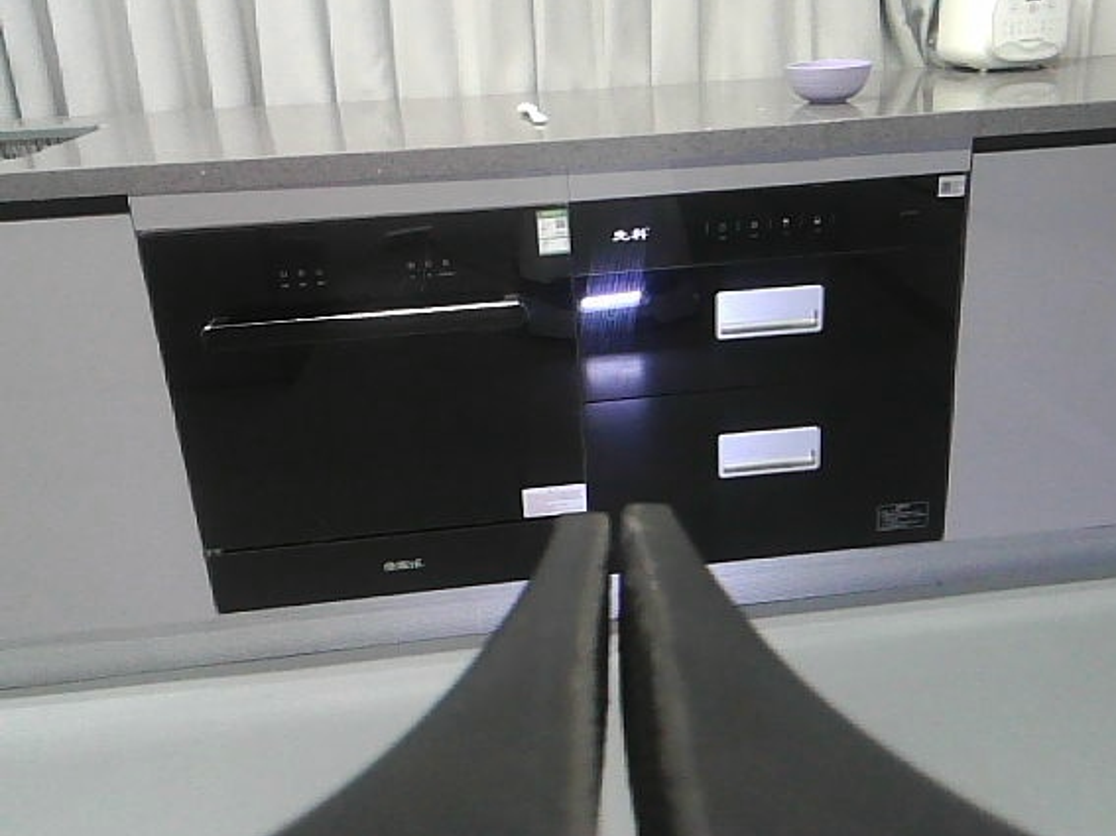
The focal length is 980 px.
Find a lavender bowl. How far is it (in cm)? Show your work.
Pixel: (823, 79)
Endpoints: (790, 81), (865, 81)
Apparent span = 865 − 790 = 75 px
Actual span ≈ 11.8 cm
Depth = focal length × actual span / apparent span = 980 × 11.8 / 75 = 154.2 cm
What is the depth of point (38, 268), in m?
1.301
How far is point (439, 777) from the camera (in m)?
0.053
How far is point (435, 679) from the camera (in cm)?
154.4
